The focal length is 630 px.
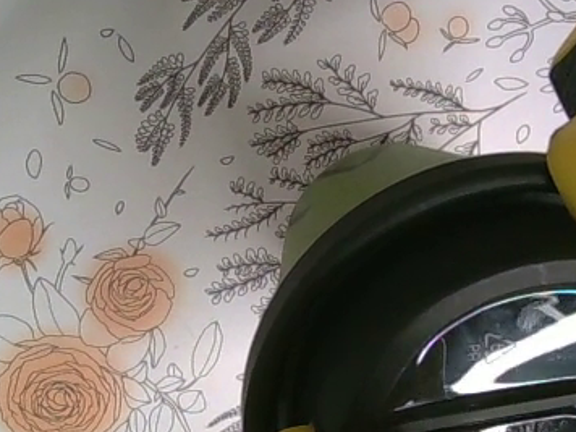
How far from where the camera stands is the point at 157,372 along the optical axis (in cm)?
21.0

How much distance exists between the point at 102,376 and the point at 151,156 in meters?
0.074

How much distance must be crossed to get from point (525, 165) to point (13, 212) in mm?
157

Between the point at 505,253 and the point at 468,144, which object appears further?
the point at 468,144

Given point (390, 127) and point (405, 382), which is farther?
point (390, 127)

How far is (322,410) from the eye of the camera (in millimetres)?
88

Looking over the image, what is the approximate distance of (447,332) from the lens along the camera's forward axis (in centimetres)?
8.4

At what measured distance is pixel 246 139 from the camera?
0.199m

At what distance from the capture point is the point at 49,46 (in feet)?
0.617

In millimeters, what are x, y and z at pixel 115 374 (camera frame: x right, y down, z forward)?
(-56, 52, 209)

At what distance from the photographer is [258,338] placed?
10.0cm

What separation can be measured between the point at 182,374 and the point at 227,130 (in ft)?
0.269

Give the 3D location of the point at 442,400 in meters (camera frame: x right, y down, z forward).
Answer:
(0.022, 0.026, 0.088)

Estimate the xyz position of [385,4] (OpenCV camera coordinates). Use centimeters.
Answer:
(3.1, -6.5, 19.6)

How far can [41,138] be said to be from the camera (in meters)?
0.192

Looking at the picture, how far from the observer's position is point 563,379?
89 mm

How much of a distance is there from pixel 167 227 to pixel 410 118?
8.5cm

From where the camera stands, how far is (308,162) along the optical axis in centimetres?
20.2

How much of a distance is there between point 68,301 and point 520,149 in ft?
0.510

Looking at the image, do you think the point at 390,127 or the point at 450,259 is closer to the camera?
the point at 450,259

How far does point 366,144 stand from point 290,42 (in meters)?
0.040
